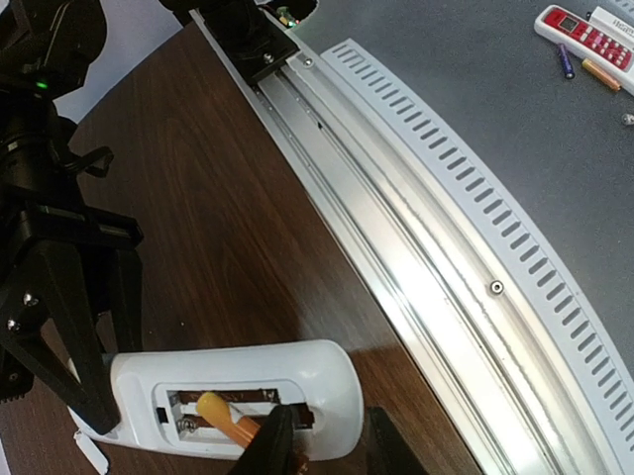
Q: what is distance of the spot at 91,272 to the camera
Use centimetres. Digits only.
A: 14.1
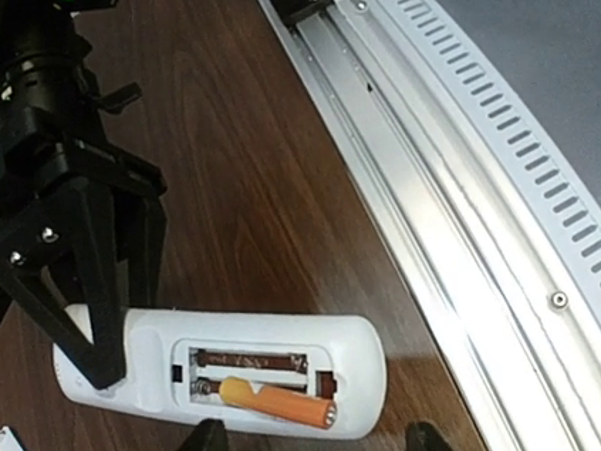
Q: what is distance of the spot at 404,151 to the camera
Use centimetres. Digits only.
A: 31.6
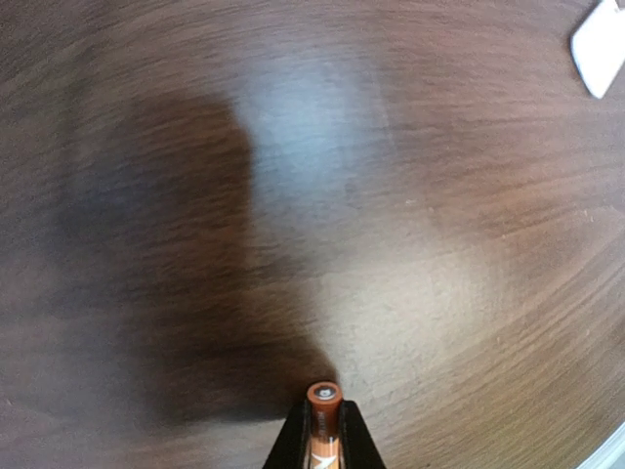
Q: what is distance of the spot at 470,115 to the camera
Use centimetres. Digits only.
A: 8.5
